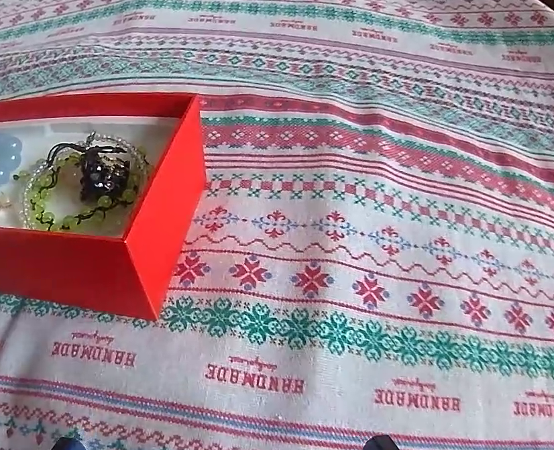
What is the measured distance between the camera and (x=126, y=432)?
150 millimetres

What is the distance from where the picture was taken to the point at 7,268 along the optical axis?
16.5 cm

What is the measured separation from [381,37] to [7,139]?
32.7 cm

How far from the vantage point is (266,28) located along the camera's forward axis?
365mm

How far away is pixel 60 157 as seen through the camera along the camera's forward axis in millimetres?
195

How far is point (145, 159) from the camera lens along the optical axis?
0.644ft

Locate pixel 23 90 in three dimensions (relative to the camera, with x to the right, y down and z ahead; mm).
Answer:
(-203, -128, 291)

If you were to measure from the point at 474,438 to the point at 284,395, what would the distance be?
9.3 cm

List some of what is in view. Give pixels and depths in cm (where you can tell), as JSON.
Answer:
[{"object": "patterned bedspread", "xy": [357, 290], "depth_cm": 19.9}, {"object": "pale blue bead bracelet", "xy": [1, 155]}, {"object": "dark charm", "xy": [103, 172], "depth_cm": 18.0}, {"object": "green bead bracelet", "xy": [63, 210]}]

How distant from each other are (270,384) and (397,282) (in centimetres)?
8.5

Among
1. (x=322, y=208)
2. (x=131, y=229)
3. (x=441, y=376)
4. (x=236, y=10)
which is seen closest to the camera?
(x=131, y=229)

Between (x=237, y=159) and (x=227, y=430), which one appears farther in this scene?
(x=237, y=159)

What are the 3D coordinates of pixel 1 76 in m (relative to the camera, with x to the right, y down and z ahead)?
(-0.240, -0.156, 0.304)

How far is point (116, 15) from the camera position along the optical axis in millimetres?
368

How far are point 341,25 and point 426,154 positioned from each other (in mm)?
183

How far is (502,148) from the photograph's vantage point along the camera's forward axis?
0.946 ft

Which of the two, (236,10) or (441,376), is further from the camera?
(236,10)

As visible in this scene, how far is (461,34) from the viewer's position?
0.37 meters
